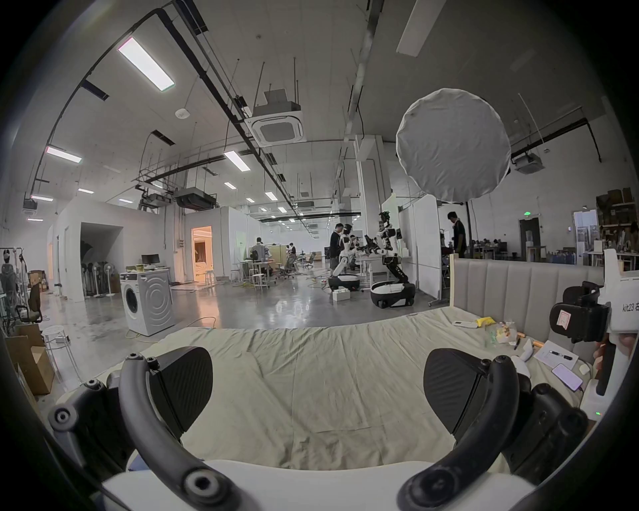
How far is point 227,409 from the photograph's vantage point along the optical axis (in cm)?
41.2

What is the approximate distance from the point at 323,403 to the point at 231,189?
340.27 inches

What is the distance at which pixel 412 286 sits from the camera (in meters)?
2.723

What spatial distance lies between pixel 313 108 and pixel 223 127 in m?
2.780

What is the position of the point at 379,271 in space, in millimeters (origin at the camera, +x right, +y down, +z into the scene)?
(1764, 443, 5417)

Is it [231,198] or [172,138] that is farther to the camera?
[231,198]

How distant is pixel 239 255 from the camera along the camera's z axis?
7149 mm

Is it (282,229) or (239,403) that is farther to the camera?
(282,229)

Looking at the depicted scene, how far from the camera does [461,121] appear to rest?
2.454 ft

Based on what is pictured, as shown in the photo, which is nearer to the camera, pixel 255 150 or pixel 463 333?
pixel 463 333

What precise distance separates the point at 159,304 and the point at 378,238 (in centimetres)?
351.2

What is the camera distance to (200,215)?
21.798 feet

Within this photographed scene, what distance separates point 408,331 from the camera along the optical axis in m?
0.909

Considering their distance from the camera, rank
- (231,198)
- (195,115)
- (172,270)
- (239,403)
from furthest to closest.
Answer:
(231,198)
(172,270)
(195,115)
(239,403)

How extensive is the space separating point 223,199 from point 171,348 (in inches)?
312.61

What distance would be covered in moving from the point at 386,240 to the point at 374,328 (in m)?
2.077

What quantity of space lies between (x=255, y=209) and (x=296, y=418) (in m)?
8.299

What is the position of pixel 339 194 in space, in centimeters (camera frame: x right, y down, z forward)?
(85.5, -265.3, 777.1)

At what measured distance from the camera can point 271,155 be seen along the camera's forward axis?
6.796 meters

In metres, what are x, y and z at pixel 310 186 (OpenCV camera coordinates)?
(-0.424, -3.094, 8.060)

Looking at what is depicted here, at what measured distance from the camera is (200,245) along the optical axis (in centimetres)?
673.3

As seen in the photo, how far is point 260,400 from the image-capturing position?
18.70 inches

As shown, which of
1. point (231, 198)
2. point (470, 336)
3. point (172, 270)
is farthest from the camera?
point (231, 198)
